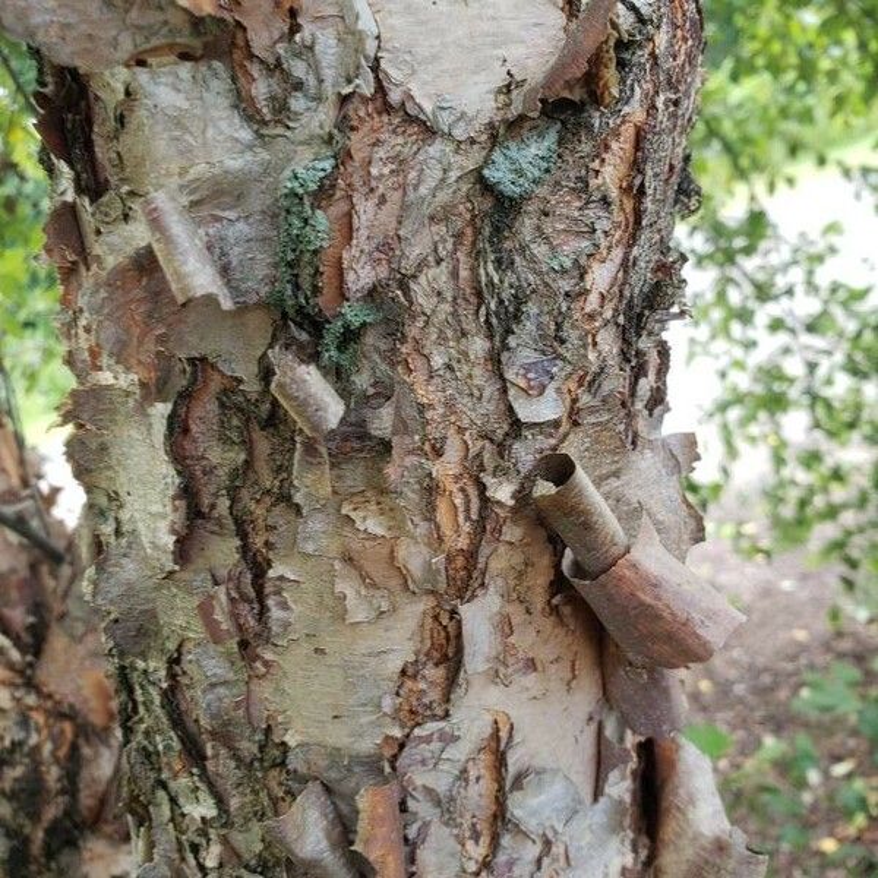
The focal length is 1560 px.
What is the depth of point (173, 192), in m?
0.563
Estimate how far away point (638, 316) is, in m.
0.608
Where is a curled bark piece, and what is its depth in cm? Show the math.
Location: (657, 605)
Opposite edges: (565, 553), (723, 643)
Apparent span = sqrt((723 - 565)^2 + (643 - 553)^2) = 182 px
True span ≈ 7.1 cm
Distance from the camera = focal length * true span / apparent span = 1560 * 7.1 / 182 = 60.9 cm
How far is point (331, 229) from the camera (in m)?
0.562
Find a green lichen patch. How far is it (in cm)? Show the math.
Location: (300, 242)
Opposite edges: (294, 319), (309, 163)
Apparent span = sqrt((309 - 294)^2 + (319 - 163)^2) = 157 px
True span ≈ 5.7 cm
Distance from the camera = focal length * true span / apparent span = 1560 * 5.7 / 157 = 56.6 cm
